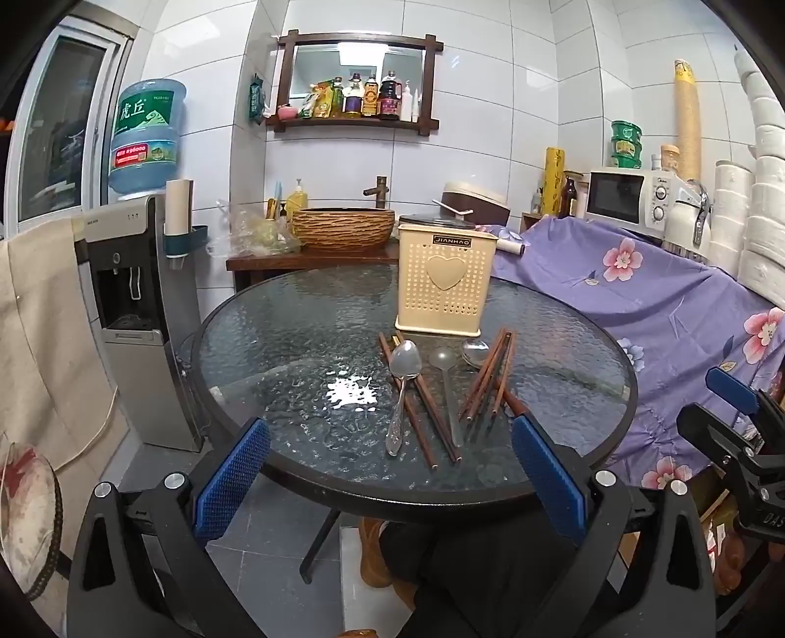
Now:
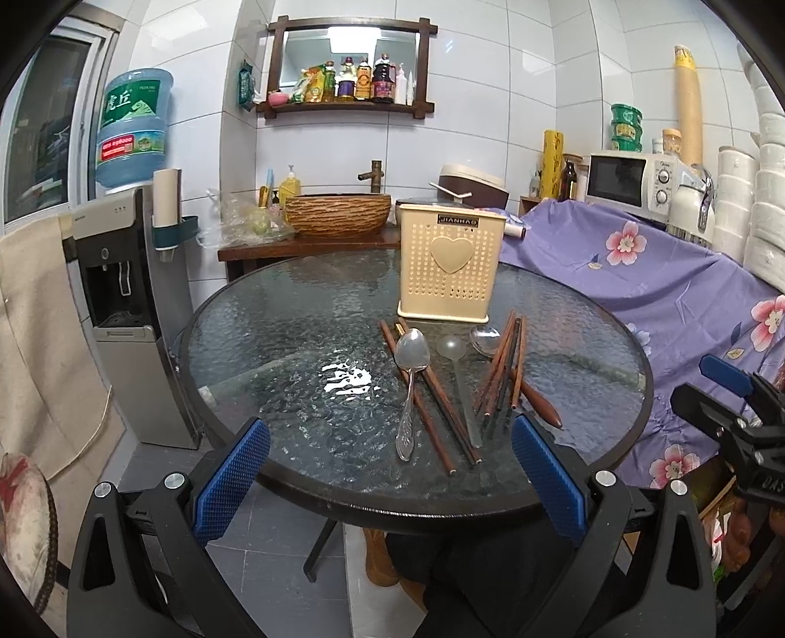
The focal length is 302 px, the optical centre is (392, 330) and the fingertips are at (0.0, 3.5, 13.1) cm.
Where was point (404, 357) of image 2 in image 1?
[398, 366]
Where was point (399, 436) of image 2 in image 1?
[389, 435]
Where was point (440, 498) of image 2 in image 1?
[423, 489]
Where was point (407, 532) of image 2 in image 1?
[394, 520]
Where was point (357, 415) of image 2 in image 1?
[353, 416]
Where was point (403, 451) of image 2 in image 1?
[391, 447]
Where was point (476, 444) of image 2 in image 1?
[458, 444]
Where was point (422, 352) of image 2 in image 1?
[415, 362]
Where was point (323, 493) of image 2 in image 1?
[319, 481]
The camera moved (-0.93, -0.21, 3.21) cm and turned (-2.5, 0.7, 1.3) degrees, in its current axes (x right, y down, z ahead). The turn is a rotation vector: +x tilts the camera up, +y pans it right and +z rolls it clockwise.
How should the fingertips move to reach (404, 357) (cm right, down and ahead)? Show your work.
In image 1: (398, 366)
Lens distortion: small
With the camera's turn undone = (398, 366) rotated by (2.5, -0.7, -1.3) degrees = (395, 353)
Shift in x = 395 − 404 = -9 px, too small to triangulate
Depth by eye ≈ 31.1 cm
Right of the camera = (x − centre x) × depth / focal length = (404 − 392) × 31.1 / 302 = 1.2 cm
Down from the camera = (y − centre y) × depth / focal length = (357 − 330) × 31.1 / 302 = 2.8 cm
From the fingertips = (right, down, depth) − fingertips = (1.2, 2.8, 31.1) − (0.0, 3.5, 13.1) = (1.2, -0.7, 18.0) cm
Would the fingertips close on that exact spot? no
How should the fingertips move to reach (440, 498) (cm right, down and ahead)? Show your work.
In image 1: (423, 489)
Lens distortion: too large to triangulate
Depth by eye ≈ 18.1 cm
Right of the camera ≈ 3.3 cm
Down from the camera ≈ 11.5 cm
From the fingertips = (right, down, depth) − fingertips = (3.3, 11.5, 18.1) − (0.0, 3.5, 13.1) = (3.3, 8.0, 5.0) cm
Would the fingertips close on that exact spot? no
